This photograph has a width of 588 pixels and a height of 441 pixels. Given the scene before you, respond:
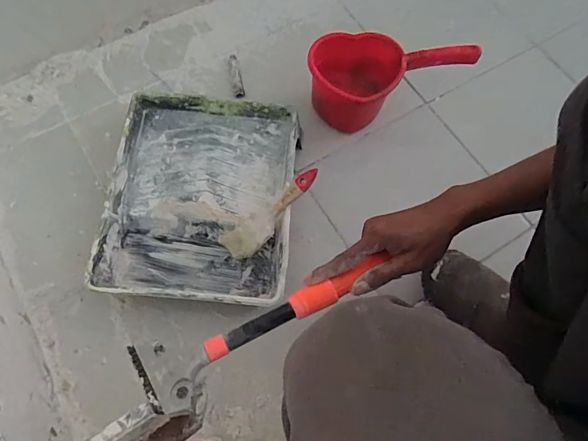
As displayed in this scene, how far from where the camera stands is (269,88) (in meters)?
0.868

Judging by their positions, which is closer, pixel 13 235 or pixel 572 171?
pixel 572 171

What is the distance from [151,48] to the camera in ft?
2.692

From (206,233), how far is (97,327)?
0.708ft

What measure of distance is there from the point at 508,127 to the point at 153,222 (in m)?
0.718

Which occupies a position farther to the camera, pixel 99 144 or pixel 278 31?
pixel 278 31

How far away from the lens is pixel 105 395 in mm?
589

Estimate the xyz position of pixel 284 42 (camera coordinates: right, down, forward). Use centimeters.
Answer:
(-2.1, -38.0, 88.1)

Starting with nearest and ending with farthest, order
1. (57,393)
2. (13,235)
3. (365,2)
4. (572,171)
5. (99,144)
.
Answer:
(572,171), (57,393), (13,235), (99,144), (365,2)

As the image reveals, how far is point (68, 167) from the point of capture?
2.344 ft

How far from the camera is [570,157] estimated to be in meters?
0.316

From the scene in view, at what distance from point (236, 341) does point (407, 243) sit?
205 mm

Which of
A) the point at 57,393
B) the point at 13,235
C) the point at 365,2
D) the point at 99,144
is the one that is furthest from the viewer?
the point at 365,2

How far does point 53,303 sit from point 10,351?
0.283 ft

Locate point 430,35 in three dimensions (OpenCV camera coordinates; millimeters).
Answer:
(358, -485, 1082)

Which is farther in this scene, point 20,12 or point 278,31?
point 278,31

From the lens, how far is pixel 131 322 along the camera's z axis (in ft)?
2.072

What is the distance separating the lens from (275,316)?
0.434 meters

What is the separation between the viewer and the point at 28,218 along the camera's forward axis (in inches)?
26.76

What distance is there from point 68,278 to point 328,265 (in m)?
0.441

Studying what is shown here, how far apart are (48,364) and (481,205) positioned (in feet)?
2.039

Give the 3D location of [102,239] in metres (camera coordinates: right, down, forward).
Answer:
(-0.282, 0.028, 0.609)

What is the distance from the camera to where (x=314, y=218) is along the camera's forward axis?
2.306 ft
